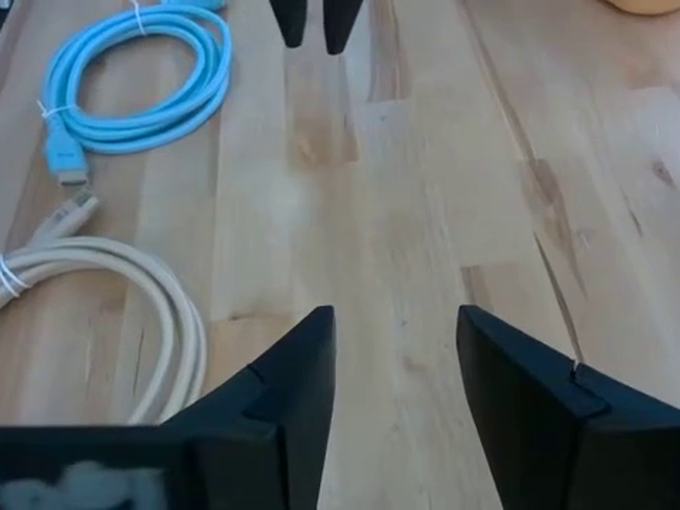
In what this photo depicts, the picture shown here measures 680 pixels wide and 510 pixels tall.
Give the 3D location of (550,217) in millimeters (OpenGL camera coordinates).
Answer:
(116, 21, -247)

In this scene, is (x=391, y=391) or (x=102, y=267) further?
(x=102, y=267)

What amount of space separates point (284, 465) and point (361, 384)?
0.512ft

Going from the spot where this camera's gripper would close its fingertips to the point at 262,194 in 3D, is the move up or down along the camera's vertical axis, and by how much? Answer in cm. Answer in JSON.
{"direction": "up", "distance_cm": 5.4}

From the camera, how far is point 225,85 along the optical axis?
316mm

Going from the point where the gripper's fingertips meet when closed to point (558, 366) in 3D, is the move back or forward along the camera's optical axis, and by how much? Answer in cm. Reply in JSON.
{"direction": "back", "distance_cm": 3.4}

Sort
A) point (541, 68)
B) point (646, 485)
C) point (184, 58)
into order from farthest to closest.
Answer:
point (184, 58), point (541, 68), point (646, 485)

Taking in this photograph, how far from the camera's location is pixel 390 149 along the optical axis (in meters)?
0.282

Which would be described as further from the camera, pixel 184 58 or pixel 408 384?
pixel 184 58

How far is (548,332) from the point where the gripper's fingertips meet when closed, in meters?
0.138

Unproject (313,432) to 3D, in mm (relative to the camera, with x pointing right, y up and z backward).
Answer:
(-4, -31, -80)

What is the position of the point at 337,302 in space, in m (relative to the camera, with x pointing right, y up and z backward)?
(-0.001, -0.024, -0.235)

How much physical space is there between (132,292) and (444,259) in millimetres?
166

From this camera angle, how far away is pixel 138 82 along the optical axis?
13.20 inches

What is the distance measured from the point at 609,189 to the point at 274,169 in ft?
0.642

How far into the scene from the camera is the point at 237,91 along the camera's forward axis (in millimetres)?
321

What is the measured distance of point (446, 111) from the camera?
29.3 centimetres

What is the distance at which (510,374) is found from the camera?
8.1 cm

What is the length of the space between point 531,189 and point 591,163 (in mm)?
42

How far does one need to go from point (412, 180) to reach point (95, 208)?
7.23 inches

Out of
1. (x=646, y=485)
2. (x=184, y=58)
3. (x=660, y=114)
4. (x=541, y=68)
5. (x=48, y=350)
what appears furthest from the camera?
(x=184, y=58)

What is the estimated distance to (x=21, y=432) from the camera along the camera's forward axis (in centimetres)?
3.6

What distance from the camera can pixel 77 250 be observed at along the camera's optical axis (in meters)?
0.242

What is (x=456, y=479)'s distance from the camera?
0.623 ft

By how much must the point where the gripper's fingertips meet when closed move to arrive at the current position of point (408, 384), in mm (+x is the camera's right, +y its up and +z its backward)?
(16, -42, -102)

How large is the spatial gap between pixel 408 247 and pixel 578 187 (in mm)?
105
